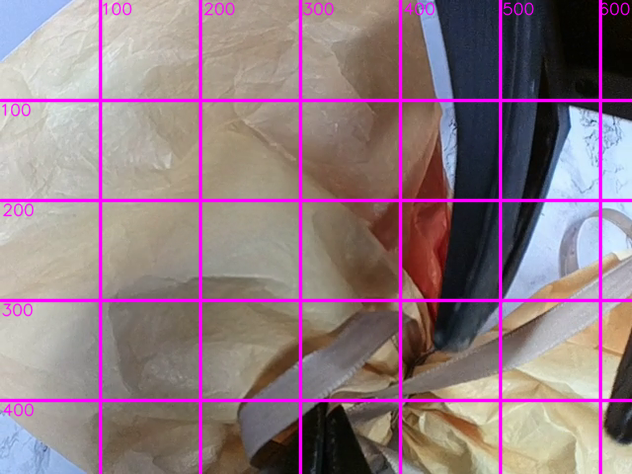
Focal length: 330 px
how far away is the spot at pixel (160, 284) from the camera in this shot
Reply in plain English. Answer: Looks like 81 mm.
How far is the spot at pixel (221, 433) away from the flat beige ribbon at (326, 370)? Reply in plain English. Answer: roughly 35 mm
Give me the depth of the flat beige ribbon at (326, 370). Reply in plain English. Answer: It's about 85 mm away.
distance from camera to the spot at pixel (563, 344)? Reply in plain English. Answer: The depth is 81 mm.
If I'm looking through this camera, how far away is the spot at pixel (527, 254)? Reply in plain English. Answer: The spot at pixel (527, 254) sits about 145 mm away.
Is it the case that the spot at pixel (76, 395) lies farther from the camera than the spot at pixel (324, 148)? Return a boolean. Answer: False
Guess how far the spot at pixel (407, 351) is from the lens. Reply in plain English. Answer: Approximately 98 mm.
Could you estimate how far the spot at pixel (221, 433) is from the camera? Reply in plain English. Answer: Its depth is about 80 mm.
